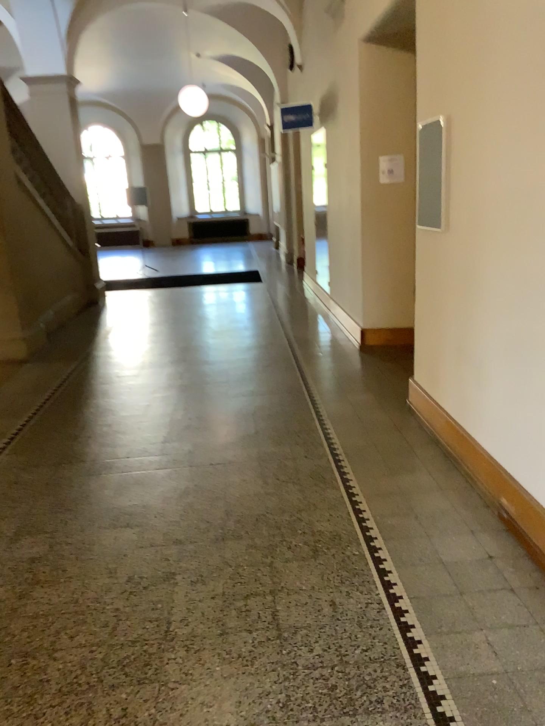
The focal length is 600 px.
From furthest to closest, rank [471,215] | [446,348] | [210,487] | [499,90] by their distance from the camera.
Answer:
1. [446,348]
2. [210,487]
3. [471,215]
4. [499,90]

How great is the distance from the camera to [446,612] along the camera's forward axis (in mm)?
2176

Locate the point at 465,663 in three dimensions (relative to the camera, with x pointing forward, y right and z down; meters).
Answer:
(1.94, 0.62, 0.99)

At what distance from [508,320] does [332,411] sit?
1.81 m

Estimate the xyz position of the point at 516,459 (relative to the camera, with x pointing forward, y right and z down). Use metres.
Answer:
(2.59, 1.05, 0.45)

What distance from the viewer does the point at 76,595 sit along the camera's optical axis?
7.87 ft

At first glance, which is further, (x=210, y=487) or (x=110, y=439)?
(x=110, y=439)

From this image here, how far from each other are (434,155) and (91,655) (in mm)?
2938

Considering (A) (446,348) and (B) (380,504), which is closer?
(B) (380,504)

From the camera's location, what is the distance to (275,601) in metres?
2.30

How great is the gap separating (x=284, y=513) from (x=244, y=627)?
2.66 feet

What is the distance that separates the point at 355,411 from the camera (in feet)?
13.8

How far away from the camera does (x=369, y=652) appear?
2.01 m

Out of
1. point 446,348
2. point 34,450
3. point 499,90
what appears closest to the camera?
point 499,90

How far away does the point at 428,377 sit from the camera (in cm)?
372

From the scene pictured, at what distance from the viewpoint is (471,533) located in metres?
2.66

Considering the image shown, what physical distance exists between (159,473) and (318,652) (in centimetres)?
165

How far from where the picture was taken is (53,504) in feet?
10.3

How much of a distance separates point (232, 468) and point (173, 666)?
151 centimetres

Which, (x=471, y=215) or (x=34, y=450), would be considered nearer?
(x=471, y=215)

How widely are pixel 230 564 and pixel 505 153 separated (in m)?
2.07

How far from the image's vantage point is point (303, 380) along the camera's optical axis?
492 cm

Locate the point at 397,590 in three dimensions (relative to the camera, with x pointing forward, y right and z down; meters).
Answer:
(2.32, 0.48, 0.90)
